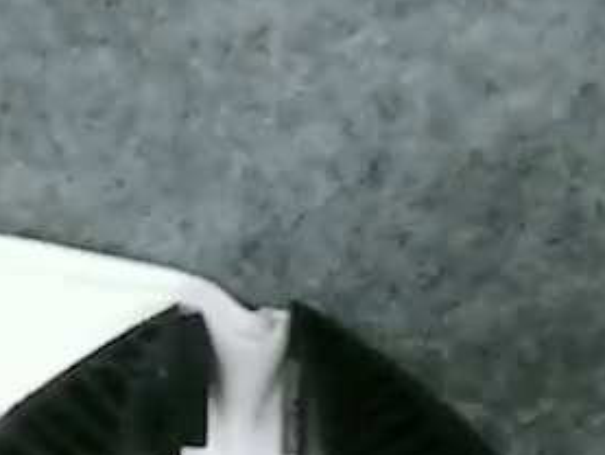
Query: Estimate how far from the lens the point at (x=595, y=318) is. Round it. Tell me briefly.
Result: The point at (x=595, y=318) sits 0.13 m from the camera.
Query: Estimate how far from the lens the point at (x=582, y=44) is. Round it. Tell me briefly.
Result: The point at (x=582, y=44) sits 0.11 m from the camera.
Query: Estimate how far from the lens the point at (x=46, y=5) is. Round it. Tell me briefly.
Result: The point at (x=46, y=5) sits 0.11 m from the camera.
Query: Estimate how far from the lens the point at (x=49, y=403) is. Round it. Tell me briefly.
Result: The point at (x=49, y=403) sits 0.11 m from the camera.
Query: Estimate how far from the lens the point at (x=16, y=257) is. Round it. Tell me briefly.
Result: The point at (x=16, y=257) sits 0.12 m from the camera.
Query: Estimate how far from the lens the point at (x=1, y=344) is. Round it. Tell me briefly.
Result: The point at (x=1, y=344) sits 0.12 m from the camera.
